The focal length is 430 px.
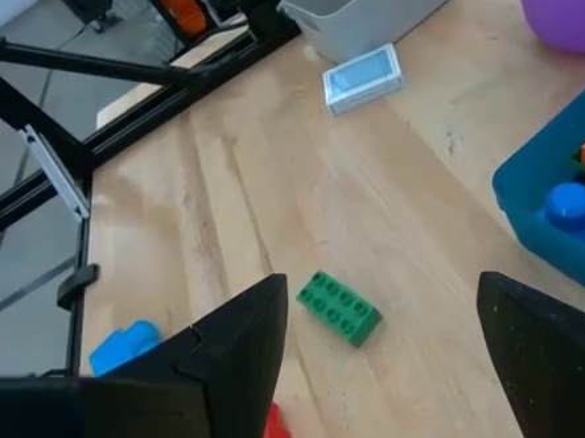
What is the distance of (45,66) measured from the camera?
0.59 metres

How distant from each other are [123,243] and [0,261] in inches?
95.12

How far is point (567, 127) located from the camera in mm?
275

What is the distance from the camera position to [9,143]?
346.3cm

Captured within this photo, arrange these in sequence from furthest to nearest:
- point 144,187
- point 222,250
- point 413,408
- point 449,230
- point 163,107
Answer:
1. point 163,107
2. point 144,187
3. point 222,250
4. point 449,230
5. point 413,408

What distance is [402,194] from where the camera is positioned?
0.38 m

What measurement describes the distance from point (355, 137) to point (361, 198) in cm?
8.5

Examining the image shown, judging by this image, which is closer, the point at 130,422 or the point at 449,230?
the point at 130,422

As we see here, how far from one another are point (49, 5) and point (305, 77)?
18.953 feet

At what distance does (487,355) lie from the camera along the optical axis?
26.9 centimetres

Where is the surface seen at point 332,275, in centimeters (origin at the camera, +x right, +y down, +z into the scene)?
(3.5, 4.8, 36.8)

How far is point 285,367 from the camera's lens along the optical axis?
341mm

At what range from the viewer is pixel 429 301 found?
1.016 feet

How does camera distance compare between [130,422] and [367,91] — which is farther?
[367,91]

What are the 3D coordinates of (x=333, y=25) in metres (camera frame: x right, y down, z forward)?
(0.047, -0.220, 0.478)

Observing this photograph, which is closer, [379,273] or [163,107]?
[379,273]

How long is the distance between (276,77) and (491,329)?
0.57 metres

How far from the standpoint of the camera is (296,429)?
1.010ft

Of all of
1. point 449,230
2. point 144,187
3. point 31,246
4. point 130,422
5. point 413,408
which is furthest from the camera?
point 31,246

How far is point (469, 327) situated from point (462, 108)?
223mm

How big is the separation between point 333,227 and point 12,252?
2.65m

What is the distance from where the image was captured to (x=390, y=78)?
0.45m

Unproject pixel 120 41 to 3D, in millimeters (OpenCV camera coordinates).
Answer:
(-1363, -1429, 3562)
